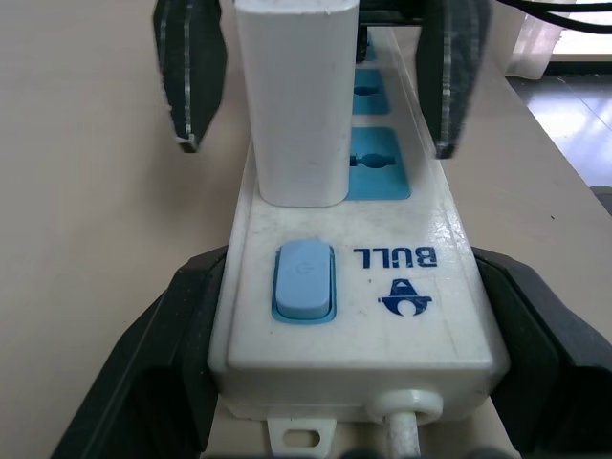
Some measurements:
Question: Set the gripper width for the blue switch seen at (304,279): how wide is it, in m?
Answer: 0.012 meters

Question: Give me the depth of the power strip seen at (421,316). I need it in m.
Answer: 0.076 meters

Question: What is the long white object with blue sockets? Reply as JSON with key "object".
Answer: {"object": "power strip"}

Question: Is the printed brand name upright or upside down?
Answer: Upside down

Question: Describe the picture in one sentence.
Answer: A white BULL power strip with a blue switch and blue sockets lies on a pale surface, with a white plug in it and dark gripper parts around it.

